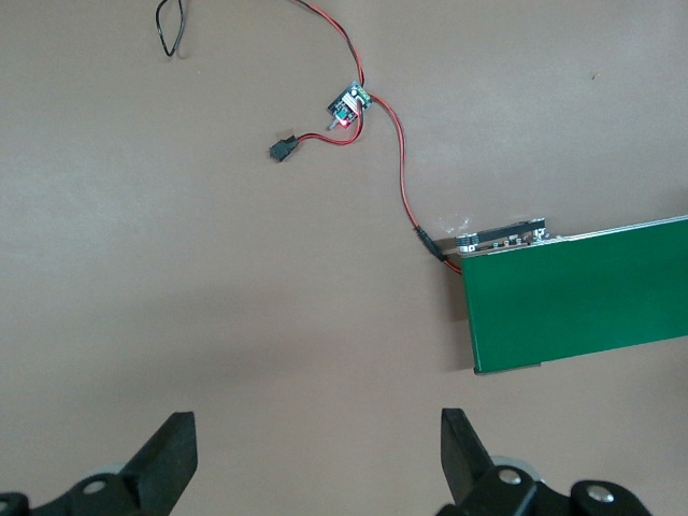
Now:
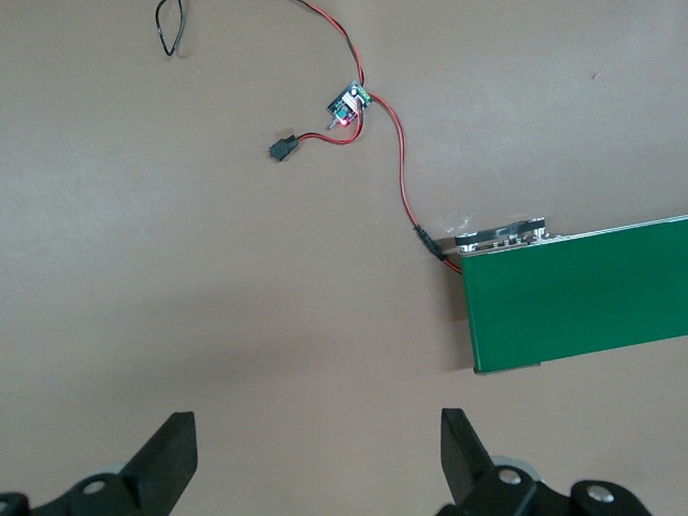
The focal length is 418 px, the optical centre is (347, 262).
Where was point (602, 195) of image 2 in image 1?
[602, 195]
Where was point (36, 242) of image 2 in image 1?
[36, 243]
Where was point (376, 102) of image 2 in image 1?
[376, 103]
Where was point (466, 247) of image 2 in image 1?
[465, 248]
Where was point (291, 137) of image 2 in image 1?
[292, 137]
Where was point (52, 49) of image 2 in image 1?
[52, 50]
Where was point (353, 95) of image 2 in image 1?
[353, 95]
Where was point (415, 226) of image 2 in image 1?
[415, 226]
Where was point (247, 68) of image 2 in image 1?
[247, 68]
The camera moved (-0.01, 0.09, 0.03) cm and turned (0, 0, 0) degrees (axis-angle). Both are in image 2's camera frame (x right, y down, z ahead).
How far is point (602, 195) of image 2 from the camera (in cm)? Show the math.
In image 1: (602, 195)
Lens distortion: small
Without the rotation = (602, 195) rotated by (0, 0, 0) degrees = (602, 195)
Shift in x = 602 − 602 = 0 px, too small to triangulate
Estimated depth ≈ 56.1 cm
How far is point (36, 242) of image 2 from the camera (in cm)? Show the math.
In image 1: (36, 243)
Lens distortion: small
Without the rotation = (36, 243) rotated by (0, 0, 0) degrees = (36, 243)
Shift in y = 243 − 242 = 1 px, too small to triangulate
Estimated depth ≈ 55.5 cm
